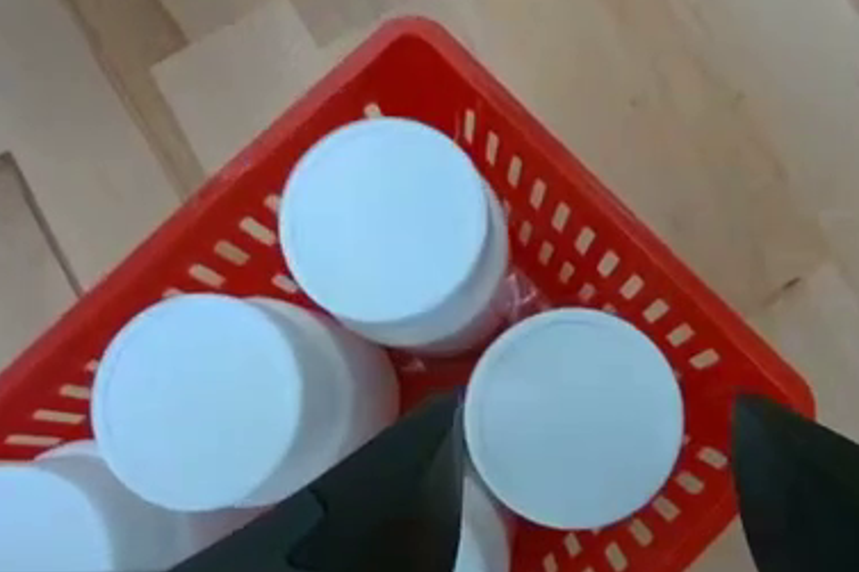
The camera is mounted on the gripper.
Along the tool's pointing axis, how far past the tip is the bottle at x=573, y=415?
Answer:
around 0.4 inches
